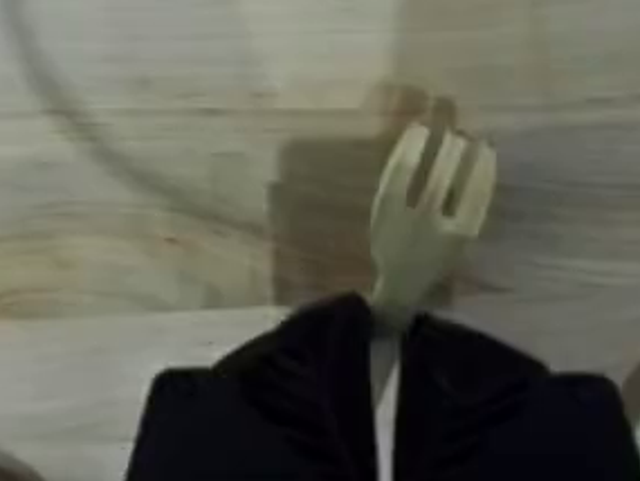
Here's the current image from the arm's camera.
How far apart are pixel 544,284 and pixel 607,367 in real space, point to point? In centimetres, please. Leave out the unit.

3.5

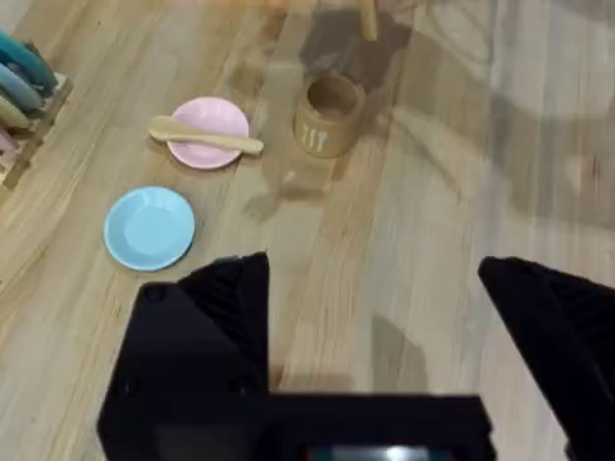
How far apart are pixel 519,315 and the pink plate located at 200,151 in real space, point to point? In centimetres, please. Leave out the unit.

34.7

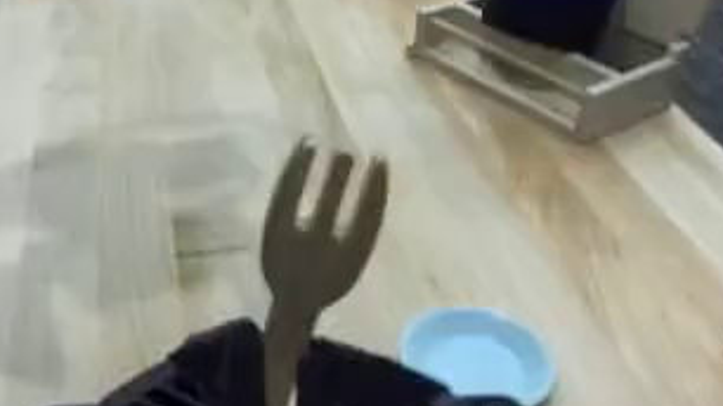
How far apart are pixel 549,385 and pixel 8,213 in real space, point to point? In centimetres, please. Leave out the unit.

33.9

